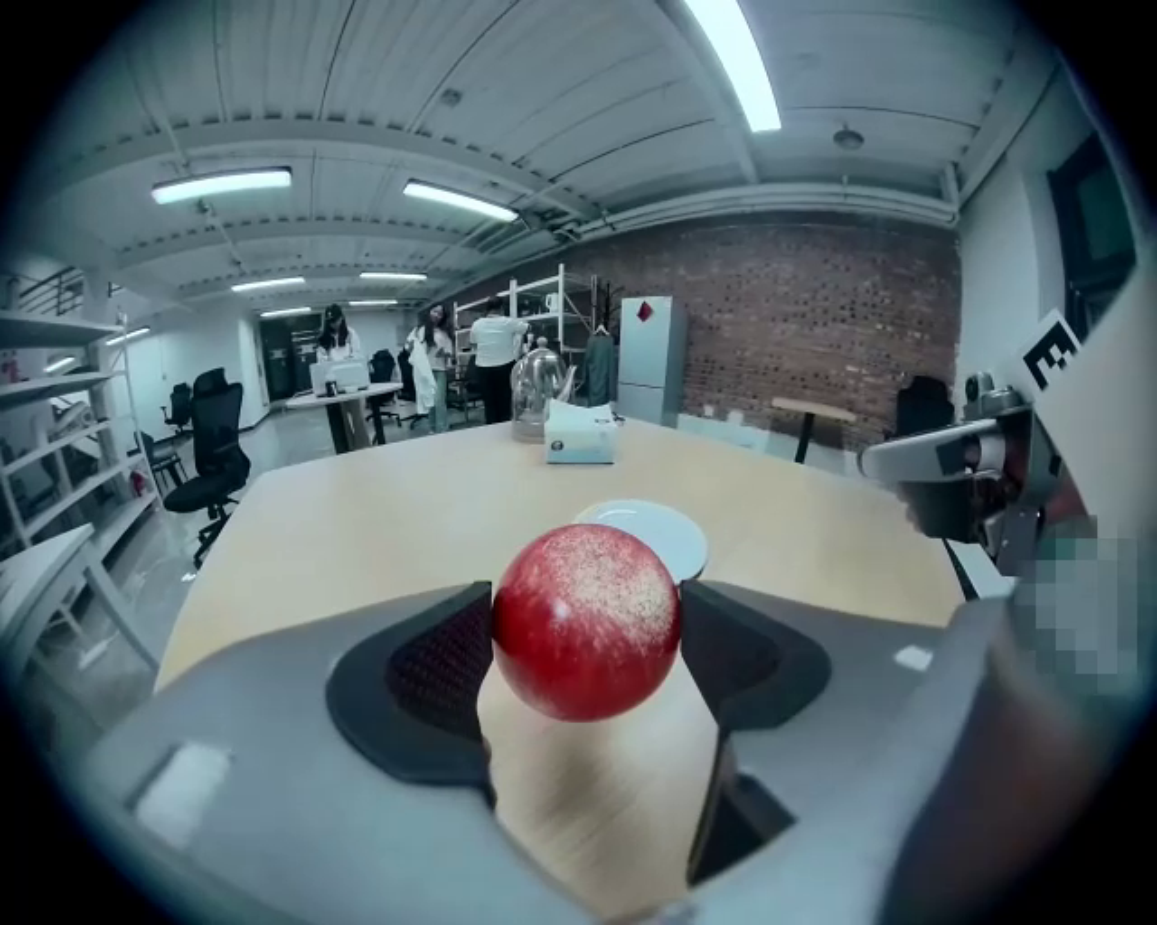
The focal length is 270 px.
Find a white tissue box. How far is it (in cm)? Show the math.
Pixel: (581, 434)
Edges: (545, 431), (617, 431)
Size in the image = 617 - 545 = 72 px
Physical size ≈ 13.0 cm
Distance = focal length * physical size / size in the image = 270 * 13.0 / 72 = 48.8 cm
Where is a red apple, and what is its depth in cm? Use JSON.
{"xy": [588, 622], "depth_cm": 7.2}
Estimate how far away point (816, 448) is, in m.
2.132
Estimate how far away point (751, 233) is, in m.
1.956
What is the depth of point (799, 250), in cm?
173.8
